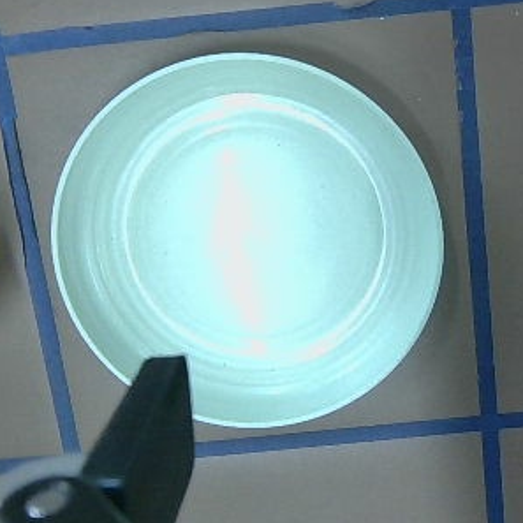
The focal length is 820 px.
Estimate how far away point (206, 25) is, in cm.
41.6
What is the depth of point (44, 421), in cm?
46.6
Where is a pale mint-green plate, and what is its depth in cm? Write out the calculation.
Position in the image: (249, 226)
Opposite edges: (72, 150), (423, 325)
Apparent size = sqrt((423 - 72)^2 + (325 - 150)^2) = 392 px
Real size ≈ 19.8 cm
Distance from the camera = focal length * real size / apparent size = 820 * 19.8 / 392 = 41.4 cm
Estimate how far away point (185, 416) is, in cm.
14.0
